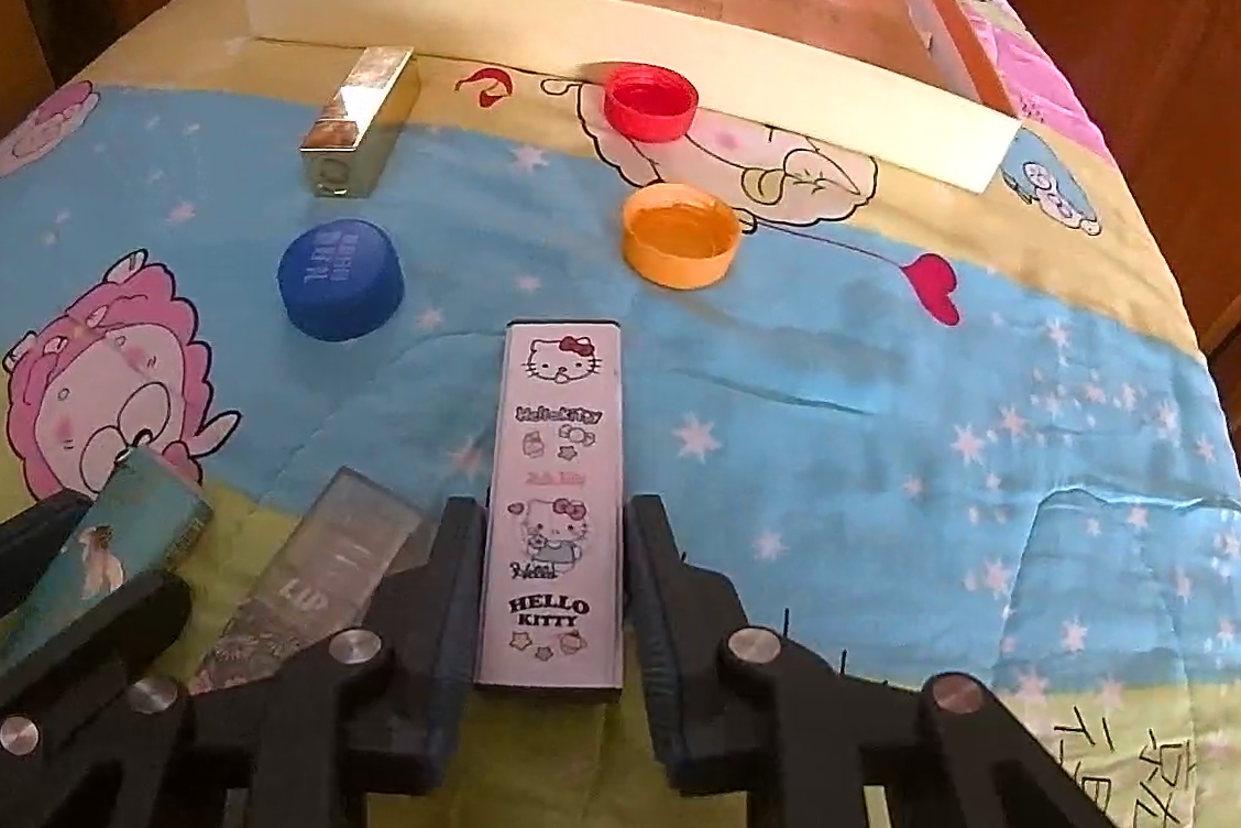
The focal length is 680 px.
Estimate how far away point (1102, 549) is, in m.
0.126
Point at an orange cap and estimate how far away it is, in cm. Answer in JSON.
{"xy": [683, 237], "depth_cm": 17.0}
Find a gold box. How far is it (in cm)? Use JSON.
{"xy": [347, 142], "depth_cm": 17.5}
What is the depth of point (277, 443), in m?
0.136
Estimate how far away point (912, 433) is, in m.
0.146
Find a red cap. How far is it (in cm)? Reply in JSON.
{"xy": [652, 102], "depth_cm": 21.3}
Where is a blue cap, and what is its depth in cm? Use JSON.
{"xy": [341, 282], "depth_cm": 14.8}
